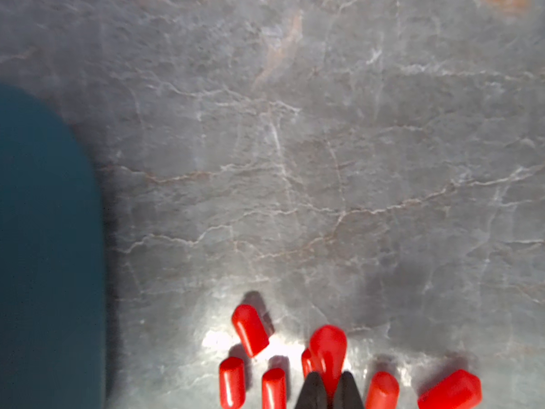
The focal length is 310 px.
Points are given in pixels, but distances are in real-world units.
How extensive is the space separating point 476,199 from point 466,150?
0.056ft

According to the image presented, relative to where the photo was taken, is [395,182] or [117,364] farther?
[117,364]

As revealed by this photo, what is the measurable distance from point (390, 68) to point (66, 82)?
0.12 m

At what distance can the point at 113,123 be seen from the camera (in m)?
0.13

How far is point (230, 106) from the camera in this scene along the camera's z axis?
11.6 cm

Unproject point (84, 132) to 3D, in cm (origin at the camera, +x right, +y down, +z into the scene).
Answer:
(-6.8, -2.5, 13.0)

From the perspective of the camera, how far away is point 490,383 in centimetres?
10.3

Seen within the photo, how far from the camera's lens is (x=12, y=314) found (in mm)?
86

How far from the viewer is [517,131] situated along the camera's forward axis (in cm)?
9.4

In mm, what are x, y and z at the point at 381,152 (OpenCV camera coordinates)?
(40, -17, 105)

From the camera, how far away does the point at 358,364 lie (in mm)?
113

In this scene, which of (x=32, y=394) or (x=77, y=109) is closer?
(x=32, y=394)

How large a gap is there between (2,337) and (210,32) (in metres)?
0.10

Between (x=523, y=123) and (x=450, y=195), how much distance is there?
0.03m

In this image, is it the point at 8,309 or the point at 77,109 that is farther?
the point at 77,109

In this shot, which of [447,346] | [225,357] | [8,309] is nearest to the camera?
[8,309]

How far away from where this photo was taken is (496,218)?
9.8 cm

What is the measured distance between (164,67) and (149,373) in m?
0.11

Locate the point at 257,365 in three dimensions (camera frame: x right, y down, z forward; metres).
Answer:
(-0.005, 0.060, 0.123)

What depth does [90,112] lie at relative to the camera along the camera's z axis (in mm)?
128

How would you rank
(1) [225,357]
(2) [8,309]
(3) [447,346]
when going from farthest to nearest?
(1) [225,357]
(3) [447,346]
(2) [8,309]

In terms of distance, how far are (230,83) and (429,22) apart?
0.233ft

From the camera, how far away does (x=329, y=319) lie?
0.376 ft
